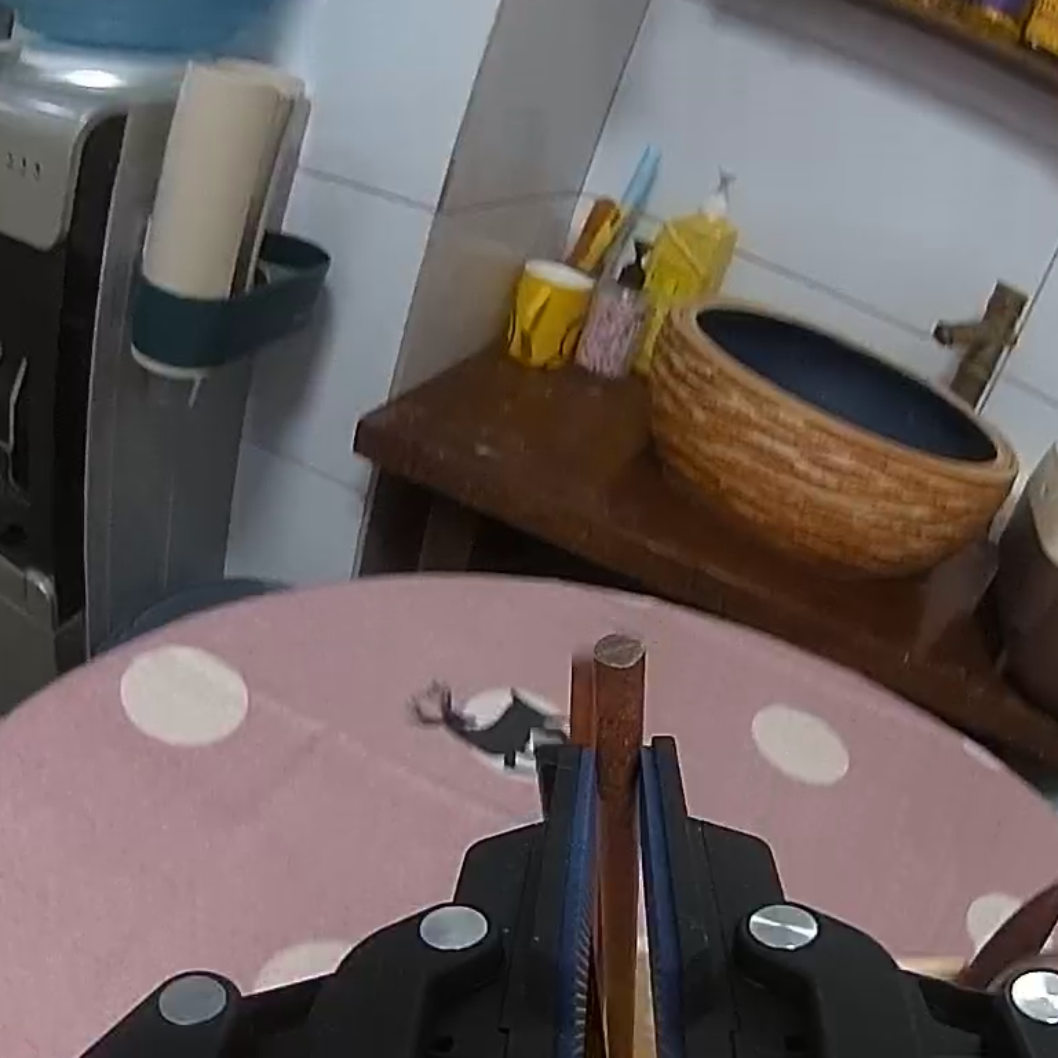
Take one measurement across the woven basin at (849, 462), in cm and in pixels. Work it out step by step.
True size ≈ 34.0 cm
Edge pixels: (652, 364), (984, 530)
Apparent size = sqrt((984 - 652)^2 + (530 - 364)^2) = 371 px
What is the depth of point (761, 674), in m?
0.593
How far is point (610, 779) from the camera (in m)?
0.125
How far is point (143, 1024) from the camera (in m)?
0.060
